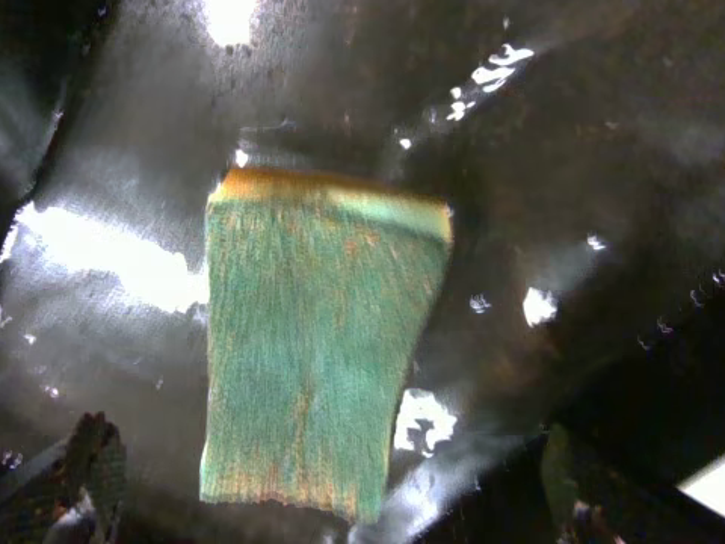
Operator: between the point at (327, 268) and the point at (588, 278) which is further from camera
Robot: point at (588, 278)
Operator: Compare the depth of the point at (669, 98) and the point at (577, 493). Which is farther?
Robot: point at (669, 98)
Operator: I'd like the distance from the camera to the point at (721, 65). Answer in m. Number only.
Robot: 0.120
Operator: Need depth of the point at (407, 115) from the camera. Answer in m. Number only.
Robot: 0.125
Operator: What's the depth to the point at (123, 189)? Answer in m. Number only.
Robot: 0.133
